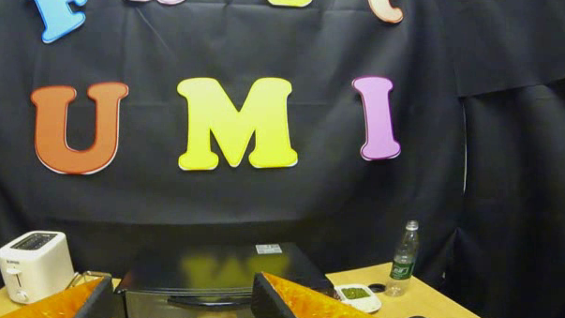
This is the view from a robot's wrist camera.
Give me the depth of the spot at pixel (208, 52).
About 30.4 inches.
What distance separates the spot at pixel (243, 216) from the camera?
About 30.4 inches.
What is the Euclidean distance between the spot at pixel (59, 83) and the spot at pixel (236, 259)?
About 27.9 inches.
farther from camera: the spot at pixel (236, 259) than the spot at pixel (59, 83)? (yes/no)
No.
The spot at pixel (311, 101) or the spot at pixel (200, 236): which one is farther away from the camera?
The spot at pixel (311, 101).
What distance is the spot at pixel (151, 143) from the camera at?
About 27.9 inches.
